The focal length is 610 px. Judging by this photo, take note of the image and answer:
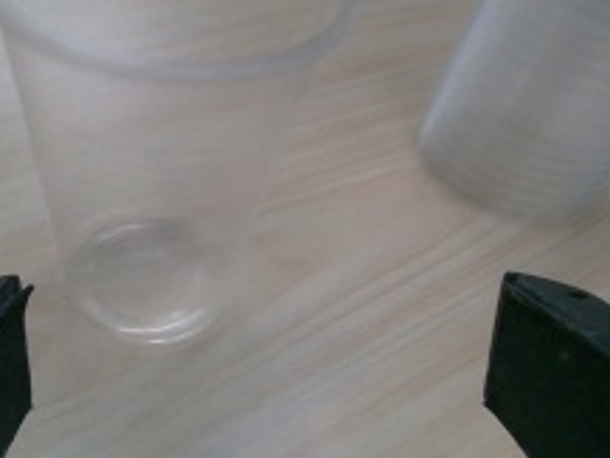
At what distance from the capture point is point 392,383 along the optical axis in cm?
17.6

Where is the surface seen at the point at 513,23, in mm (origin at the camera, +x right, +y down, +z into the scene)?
(60, -61, 199)

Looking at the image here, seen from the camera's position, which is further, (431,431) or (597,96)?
(597,96)

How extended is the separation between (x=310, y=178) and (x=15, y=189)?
10.3 cm

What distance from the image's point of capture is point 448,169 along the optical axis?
23.5 cm

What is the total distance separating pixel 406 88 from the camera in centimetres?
28.2

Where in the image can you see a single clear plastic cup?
[158,144]

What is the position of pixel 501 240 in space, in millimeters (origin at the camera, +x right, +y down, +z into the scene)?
(67, 5, 228)

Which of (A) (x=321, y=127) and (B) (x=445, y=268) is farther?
(A) (x=321, y=127)

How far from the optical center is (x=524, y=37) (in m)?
0.198

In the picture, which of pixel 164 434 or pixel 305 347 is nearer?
pixel 164 434

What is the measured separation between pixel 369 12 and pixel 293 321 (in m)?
0.199

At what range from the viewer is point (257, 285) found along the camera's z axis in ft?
0.615

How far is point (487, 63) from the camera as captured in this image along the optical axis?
21.0 cm

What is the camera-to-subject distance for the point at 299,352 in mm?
175

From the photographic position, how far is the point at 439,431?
16.9cm

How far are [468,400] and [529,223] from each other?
0.271 ft

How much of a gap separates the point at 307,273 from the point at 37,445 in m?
0.096
